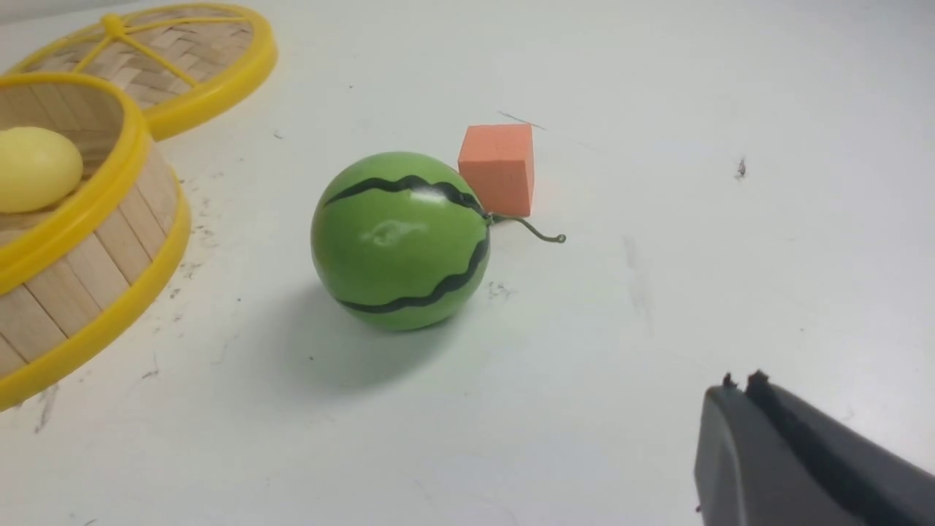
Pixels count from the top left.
### In a list sorted by increasing x-coordinate, would an object exactly at the image centre come after or before the smooth pale yellow bun?
After.

### Pulling the smooth pale yellow bun toward the side edge of the photo it's farthest from: left or right?
Right.

### Which image half, left or right, should the arm drop a lid in so it is on the other side from the steamer basket at pixel (92, 250)?
Right.

